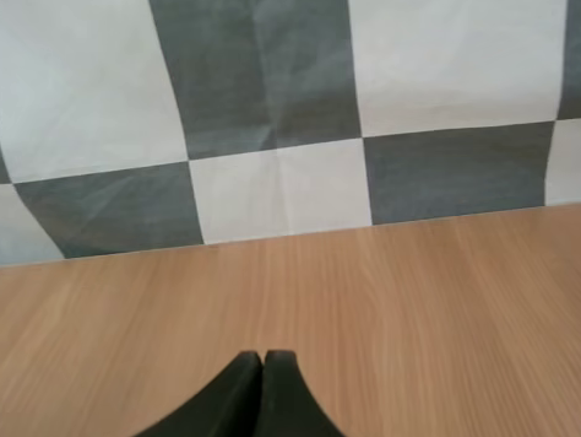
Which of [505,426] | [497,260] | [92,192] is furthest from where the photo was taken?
[92,192]

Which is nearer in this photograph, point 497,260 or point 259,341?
point 259,341

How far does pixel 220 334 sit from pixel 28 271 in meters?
0.23

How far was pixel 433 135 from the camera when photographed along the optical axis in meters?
0.40

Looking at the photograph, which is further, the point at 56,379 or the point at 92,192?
the point at 92,192

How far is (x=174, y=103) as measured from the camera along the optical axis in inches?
16.27

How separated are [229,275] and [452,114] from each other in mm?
226

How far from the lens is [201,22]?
386 millimetres

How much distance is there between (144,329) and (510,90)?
33.7 centimetres

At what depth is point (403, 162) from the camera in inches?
16.12

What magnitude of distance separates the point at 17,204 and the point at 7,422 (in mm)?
226

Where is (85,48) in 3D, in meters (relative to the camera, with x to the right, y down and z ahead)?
(-0.166, -0.138, 0.401)

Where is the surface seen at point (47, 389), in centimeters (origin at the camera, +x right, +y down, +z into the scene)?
(-16.3, 11.5, 32.2)

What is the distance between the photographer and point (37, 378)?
13.09 inches

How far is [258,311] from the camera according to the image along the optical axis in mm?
355

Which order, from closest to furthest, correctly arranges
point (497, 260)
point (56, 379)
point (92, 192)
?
point (56, 379) < point (497, 260) < point (92, 192)

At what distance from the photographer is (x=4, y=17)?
39.8 cm

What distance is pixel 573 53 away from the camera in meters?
0.35

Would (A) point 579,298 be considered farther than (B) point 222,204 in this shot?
No

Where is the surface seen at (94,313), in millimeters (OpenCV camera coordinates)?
(-156, 76, 384)

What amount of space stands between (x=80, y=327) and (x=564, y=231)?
1.294ft

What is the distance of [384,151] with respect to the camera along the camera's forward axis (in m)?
0.41

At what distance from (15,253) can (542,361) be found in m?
0.49
